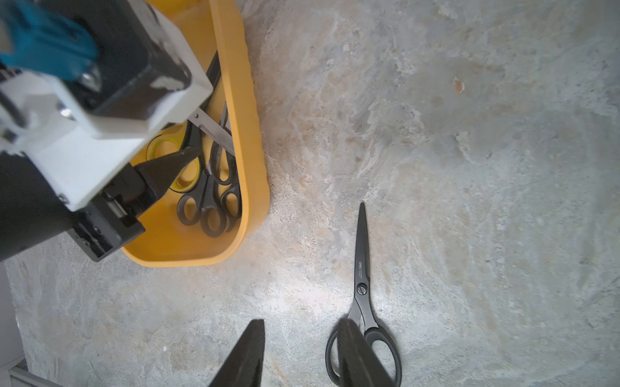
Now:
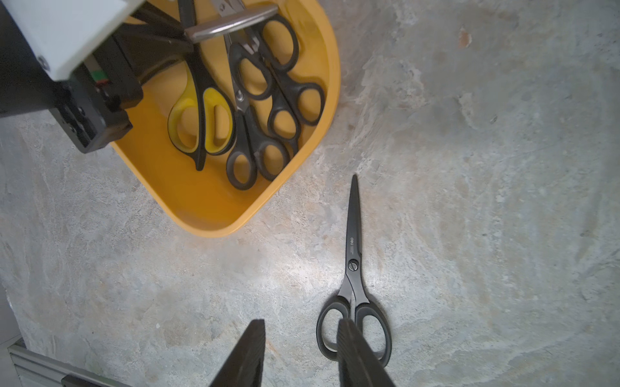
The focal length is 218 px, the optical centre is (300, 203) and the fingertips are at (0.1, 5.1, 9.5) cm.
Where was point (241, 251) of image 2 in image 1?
[252, 274]
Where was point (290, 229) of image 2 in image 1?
[300, 253]
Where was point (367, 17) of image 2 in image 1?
[371, 67]
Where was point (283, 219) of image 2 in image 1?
[294, 243]
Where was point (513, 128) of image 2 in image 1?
[508, 163]
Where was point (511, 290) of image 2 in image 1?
[517, 317]
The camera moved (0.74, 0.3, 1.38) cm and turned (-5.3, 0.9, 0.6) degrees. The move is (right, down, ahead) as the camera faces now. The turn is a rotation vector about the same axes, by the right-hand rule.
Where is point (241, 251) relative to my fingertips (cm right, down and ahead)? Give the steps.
In image 1: (252, 274)
Lens distortion: small
Corrected for the turn = (252, 274) rotated by (5.3, -0.9, -0.6) degrees = (250, 253)
Disparity in x = 250 - 241 = 9 px, too small to triangulate
Depth by eye ≈ 24.4 cm
Right of the camera ≈ -6.7 cm
Down from the camera ≈ 5.0 cm
Offset = (right, down, depth) - fingertips = (-6.7, 5.0, 24.4) - (0.1, 5.1, 9.5) = (-6.8, -0.1, 14.9) cm
If I closed now, would that point be between the fingertips? no
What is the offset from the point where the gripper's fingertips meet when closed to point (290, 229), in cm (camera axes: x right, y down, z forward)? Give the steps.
In image 1: (300, 253)
Lens distortion: small
Corrected for the turn = (300, 253) rotated by (5.3, -0.9, -0.6) degrees = (297, 232)
Disparity in x = 297 - 290 = 7 px, too small to triangulate
Depth by eye ≈ 21.9 cm
Right of the camera = (x - centre x) · depth / focal length = (290 - 300) · 21.9 / 218 = -1.0 cm
Down from the camera = (y - centre y) · depth / focal length = (229 - 203) · 21.9 / 218 = 2.6 cm
Offset = (right, down, depth) - fingertips = (-1.0, 2.6, 21.9) - (0.1, 5.1, 9.5) = (-1.1, -2.5, 12.4) cm
If I closed now, would that point be between the fingertips? no
